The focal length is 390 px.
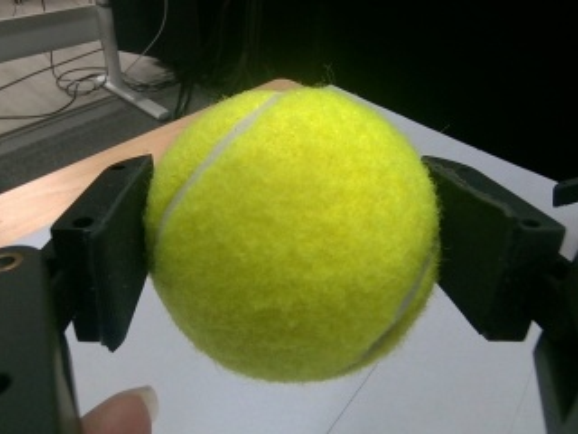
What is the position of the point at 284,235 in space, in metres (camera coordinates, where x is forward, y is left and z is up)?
(0.076, 0.001, -0.004)

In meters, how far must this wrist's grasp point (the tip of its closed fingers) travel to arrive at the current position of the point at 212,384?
0.204

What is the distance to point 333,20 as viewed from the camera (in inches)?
57.62

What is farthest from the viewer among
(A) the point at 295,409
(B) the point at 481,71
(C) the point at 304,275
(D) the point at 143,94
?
(D) the point at 143,94

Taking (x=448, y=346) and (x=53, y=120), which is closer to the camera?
(x=448, y=346)

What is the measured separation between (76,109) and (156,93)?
408mm

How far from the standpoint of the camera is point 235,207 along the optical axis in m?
0.077

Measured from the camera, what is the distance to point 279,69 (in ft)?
5.574

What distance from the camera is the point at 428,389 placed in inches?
11.45

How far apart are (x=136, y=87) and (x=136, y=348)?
2.052 meters

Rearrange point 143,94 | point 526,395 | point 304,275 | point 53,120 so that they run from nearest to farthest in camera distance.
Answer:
point 304,275 → point 526,395 → point 53,120 → point 143,94

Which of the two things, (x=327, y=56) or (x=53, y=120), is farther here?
(x=53, y=120)

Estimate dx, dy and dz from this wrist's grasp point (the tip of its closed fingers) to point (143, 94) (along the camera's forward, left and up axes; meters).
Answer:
(1.886, 0.757, 0.633)

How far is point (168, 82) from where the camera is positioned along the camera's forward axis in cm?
212.9

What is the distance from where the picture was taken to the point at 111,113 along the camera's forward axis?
183.4cm

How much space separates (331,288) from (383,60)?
4.631 ft

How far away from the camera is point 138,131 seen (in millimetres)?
1735

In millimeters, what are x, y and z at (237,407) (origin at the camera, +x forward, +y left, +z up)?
(258, 34, -127)

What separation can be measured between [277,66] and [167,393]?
163.1 cm

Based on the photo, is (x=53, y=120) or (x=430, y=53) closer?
(x=430, y=53)

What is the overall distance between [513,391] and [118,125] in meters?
1.822

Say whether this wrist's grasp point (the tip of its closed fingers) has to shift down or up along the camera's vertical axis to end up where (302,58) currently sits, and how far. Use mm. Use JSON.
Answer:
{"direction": "up", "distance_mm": 645}

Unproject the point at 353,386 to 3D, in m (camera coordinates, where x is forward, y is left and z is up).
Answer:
(0.283, -0.045, -0.121)

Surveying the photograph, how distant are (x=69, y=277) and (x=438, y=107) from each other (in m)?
1.315

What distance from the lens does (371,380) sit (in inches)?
11.35

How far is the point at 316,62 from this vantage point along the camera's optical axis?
159.4 cm

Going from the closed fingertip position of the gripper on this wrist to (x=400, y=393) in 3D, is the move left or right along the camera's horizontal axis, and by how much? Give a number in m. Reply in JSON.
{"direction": "right", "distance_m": 0.082}
